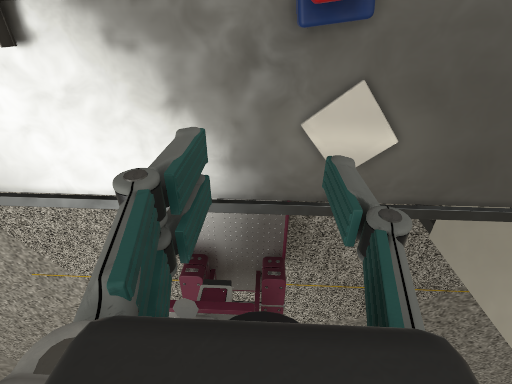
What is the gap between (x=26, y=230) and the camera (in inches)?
69.93

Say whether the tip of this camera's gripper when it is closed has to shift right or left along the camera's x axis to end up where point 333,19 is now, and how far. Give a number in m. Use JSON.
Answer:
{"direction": "right", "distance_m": 0.098}

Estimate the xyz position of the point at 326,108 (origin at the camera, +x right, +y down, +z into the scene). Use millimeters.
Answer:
(117, -138, 460)

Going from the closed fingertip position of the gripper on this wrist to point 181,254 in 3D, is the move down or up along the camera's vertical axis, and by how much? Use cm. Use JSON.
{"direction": "down", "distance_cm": 2.9}

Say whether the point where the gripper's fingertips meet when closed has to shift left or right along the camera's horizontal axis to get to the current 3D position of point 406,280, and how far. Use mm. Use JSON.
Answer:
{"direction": "right", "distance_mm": 37}

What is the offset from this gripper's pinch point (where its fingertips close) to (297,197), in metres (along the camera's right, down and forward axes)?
(0.079, 0.014, 0.430)

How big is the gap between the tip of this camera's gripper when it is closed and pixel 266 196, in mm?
432

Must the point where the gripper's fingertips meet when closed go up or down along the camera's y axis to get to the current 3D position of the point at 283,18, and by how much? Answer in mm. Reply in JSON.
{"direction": "up", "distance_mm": 249}

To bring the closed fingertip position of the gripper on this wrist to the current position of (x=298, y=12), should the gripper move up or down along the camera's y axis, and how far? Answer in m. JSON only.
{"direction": "up", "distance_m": 0.237}

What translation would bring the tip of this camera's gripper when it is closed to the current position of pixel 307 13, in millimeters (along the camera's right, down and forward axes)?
(63, -232, 233)

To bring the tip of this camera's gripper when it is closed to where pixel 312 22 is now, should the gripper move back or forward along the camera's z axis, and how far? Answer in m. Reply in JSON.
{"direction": "forward", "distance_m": 0.239}

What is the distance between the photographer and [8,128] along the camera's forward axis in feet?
1.67

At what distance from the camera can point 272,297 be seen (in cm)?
141.3

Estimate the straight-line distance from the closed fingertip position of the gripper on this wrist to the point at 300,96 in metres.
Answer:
0.37

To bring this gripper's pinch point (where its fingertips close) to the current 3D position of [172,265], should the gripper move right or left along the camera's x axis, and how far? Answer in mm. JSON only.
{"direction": "left", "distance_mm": 38}

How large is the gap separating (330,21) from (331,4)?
0.02 m

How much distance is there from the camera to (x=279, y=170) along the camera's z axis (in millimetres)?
532

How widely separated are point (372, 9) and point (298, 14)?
0.10 metres

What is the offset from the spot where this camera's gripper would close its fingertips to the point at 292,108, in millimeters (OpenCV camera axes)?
(57, -138, 338)
